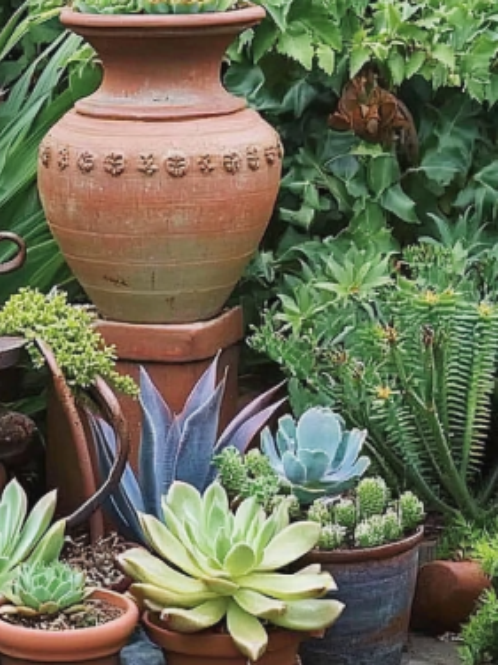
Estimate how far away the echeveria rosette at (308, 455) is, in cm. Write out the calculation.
Endpoints: (283, 481), (364, 430)
True span ≈ 21.5 cm
Span in the image = √((364 - 283)² + (481 - 430)²) = 96 px
Focal length ≈ 2720 px
Depth = focal length × true span / span in the image = 2720 × 21.5 / 96 = 609.2 cm
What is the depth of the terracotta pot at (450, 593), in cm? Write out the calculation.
Endpoints: (416, 585), (489, 585)
True span ≈ 17.7 cm
Span in the image = 489 - 416 = 73 px
Depth = focal length × true span / span in the image = 2720 × 17.7 / 73 = 659.5 cm
